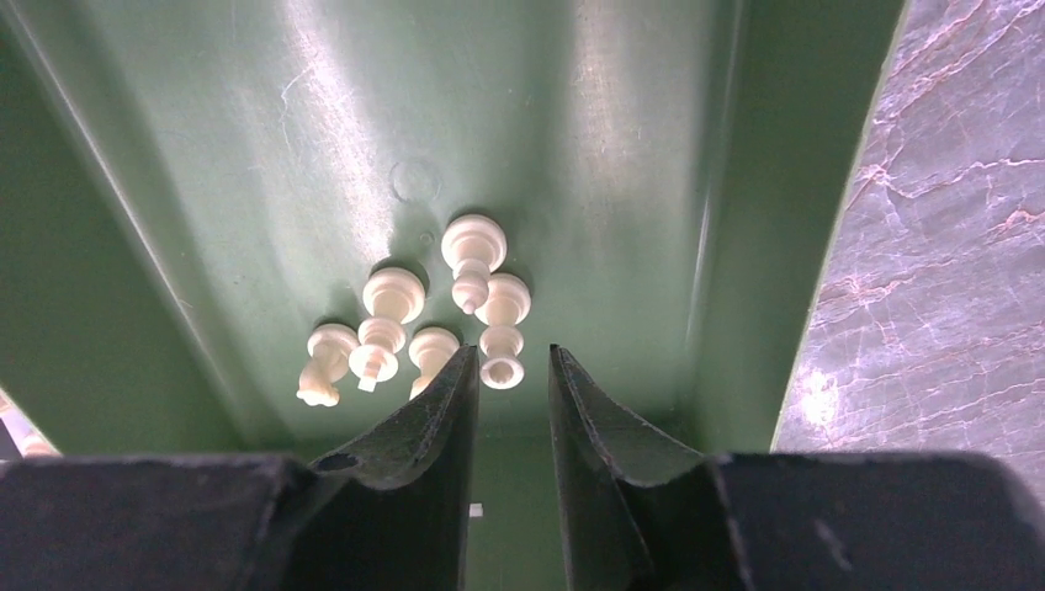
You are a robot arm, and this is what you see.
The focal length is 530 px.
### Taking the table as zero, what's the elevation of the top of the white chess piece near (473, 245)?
3 cm

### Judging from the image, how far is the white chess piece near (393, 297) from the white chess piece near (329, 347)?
3 cm

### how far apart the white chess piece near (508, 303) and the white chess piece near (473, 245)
2 cm

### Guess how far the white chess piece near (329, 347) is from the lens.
18 cm

